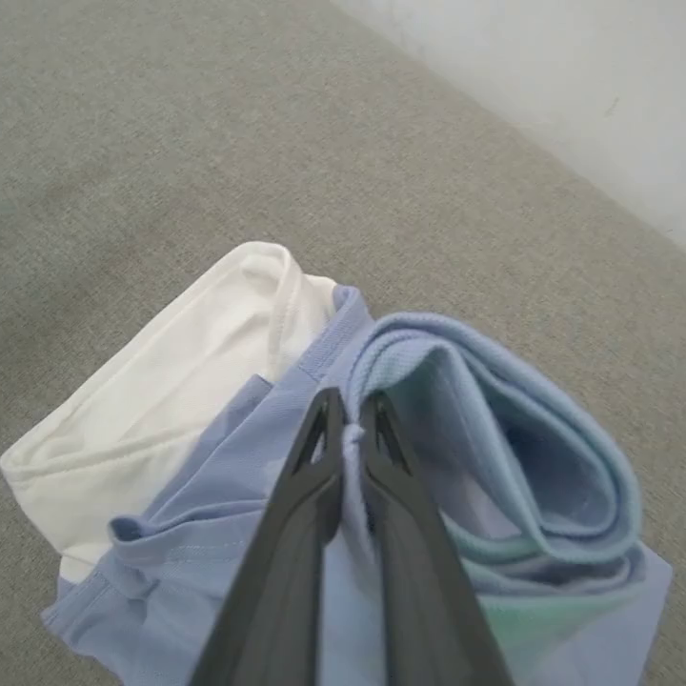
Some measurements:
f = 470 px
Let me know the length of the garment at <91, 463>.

16.9 cm

